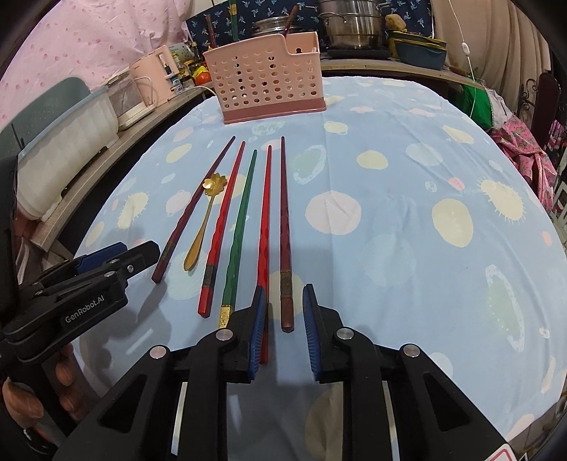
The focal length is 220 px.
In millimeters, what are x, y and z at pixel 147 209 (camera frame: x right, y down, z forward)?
(-173, -37, 237)

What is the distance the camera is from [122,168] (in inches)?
15.72

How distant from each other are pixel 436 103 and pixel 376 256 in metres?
0.42

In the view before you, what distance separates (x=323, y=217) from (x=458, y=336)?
13.4 cm

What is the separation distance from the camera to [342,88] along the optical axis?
397 millimetres

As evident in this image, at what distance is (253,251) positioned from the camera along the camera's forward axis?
0.17 metres

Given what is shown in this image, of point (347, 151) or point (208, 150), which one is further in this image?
point (208, 150)

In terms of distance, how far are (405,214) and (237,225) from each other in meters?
0.14

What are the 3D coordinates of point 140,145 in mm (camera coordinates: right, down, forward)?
(-370, -238, 438)

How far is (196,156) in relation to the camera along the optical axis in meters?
0.30

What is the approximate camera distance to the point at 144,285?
165 mm

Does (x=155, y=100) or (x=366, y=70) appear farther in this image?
(x=155, y=100)

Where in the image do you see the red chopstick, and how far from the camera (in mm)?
(265, 231), 174 mm

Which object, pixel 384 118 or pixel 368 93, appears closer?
pixel 384 118

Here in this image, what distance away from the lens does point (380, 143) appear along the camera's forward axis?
0.23 metres

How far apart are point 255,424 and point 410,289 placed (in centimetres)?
12.4

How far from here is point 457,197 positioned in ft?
0.51

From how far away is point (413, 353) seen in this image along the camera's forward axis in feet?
0.20
